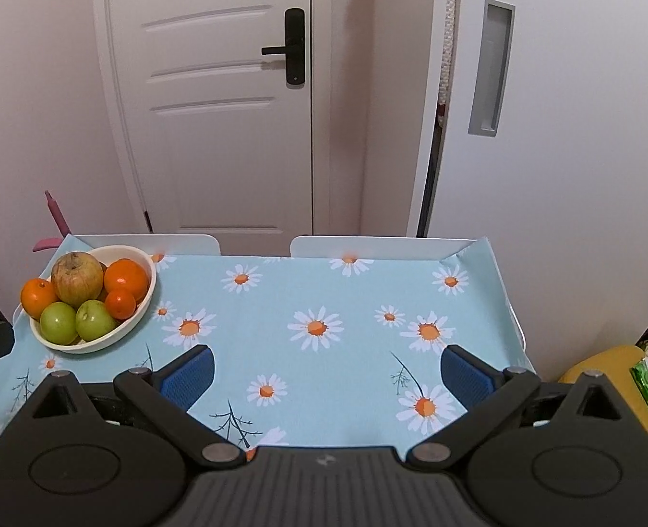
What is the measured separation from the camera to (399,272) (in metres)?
0.490

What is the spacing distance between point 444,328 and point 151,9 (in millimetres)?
1347

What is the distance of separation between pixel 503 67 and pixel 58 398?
541mm

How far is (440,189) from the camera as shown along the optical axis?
0.518m

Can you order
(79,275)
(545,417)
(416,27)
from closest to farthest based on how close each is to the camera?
(545,417), (79,275), (416,27)

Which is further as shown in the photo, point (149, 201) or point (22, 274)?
point (149, 201)

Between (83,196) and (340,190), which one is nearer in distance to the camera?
(83,196)

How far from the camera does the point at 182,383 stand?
0.101 m

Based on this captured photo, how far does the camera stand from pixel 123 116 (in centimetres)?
118.6

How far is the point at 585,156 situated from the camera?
0.459 metres

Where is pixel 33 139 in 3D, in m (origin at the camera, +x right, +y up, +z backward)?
(-0.885, 0.381, -0.774)

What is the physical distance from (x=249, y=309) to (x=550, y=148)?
1.662 ft

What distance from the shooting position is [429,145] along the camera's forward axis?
47.4 cm

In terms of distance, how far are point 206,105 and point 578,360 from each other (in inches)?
59.33

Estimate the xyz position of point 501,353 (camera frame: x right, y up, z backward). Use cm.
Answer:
(20.9, -10.5, -37.6)

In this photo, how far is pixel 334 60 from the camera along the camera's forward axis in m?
1.078

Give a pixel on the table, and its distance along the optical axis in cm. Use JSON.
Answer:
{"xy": [319, 304], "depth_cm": 44.4}

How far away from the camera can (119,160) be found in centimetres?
129.1
